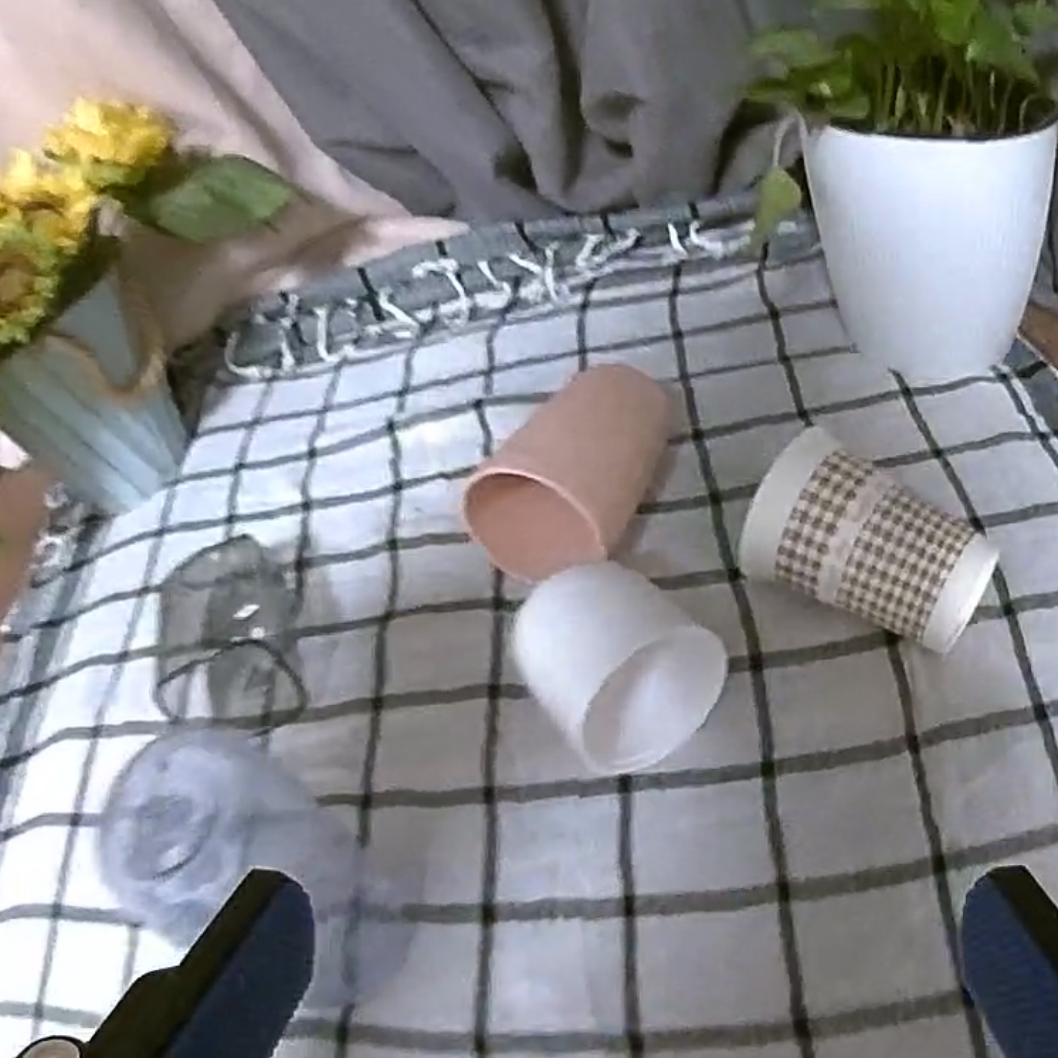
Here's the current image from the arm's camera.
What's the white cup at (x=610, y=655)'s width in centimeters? About 8.5 cm.
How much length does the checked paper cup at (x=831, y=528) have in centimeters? About 9.8 cm.
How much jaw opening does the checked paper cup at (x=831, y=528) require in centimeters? About 5.5 cm.
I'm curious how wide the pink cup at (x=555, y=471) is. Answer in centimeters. About 6.7 cm.
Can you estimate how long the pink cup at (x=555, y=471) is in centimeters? About 12.2 cm.
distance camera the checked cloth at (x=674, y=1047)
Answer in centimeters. About 28.0 cm.
